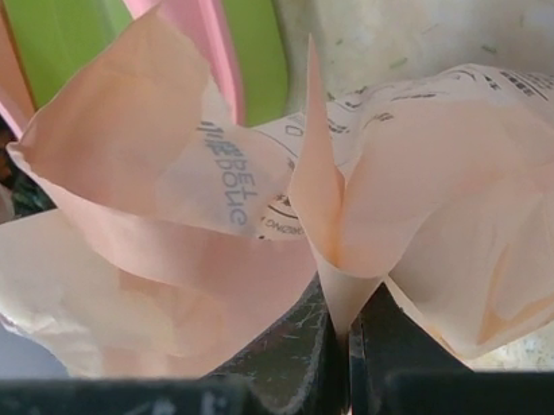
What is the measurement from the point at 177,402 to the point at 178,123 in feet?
0.592

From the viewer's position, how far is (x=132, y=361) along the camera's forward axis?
0.602ft

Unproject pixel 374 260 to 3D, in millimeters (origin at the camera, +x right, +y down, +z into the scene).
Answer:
(21, 11, 122)

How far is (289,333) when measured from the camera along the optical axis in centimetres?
9.6

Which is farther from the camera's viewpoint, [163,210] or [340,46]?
[340,46]

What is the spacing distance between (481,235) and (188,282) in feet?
0.289

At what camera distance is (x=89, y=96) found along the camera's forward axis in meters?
0.205

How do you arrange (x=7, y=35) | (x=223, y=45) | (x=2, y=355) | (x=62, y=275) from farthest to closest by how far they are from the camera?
(x=2, y=355)
(x=7, y=35)
(x=223, y=45)
(x=62, y=275)

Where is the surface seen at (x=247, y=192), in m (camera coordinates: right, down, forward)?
(-0.009, -0.005, 0.193)

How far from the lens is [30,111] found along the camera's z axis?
1.799 ft

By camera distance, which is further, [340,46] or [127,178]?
[340,46]

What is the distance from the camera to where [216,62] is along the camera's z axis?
1.192ft

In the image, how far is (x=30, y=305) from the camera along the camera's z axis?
0.188m

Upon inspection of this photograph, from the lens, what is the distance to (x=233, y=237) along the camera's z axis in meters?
0.186

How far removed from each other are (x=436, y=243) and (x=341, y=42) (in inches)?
11.04

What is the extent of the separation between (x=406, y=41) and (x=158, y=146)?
0.704 ft

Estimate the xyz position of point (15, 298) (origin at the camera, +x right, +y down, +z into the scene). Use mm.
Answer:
(-77, 27, 188)

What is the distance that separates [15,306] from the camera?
18.8cm

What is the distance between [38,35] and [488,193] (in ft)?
1.710

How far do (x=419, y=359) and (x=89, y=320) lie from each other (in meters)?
0.129

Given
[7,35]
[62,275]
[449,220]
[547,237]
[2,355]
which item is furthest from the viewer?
[2,355]

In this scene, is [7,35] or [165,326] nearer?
[165,326]

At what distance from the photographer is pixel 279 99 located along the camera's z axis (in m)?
0.429
